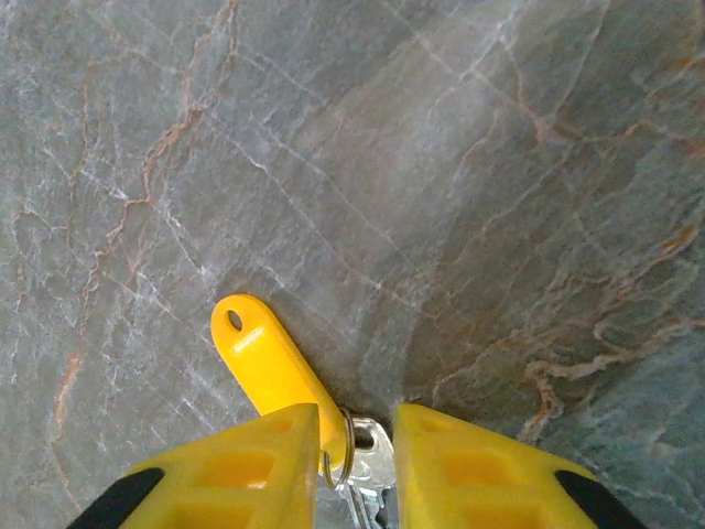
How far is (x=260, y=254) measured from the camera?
0.316 feet

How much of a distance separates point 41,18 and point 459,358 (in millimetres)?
126

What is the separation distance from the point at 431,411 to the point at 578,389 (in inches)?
1.06

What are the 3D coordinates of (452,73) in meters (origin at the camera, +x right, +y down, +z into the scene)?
(0.015, -0.029, 0.066)

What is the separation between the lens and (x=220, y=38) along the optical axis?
0.272 feet

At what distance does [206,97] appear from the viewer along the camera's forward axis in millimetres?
89

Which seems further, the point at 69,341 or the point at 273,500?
the point at 69,341

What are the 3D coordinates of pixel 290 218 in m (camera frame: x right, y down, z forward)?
(-0.014, -0.009, 0.089)

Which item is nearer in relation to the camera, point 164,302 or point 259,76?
point 259,76

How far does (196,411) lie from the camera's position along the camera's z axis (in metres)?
0.129

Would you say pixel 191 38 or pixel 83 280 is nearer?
pixel 191 38

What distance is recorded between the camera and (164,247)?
111mm

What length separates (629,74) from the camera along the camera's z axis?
5.6 centimetres

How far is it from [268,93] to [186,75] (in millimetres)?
21

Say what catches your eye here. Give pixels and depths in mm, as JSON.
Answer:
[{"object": "small yellow-tagged silvery keys", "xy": [268, 366], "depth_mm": 102}]

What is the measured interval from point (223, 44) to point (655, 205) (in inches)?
3.13

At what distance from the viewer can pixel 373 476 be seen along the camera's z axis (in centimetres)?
10.1

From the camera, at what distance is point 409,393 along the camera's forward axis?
9.0 cm
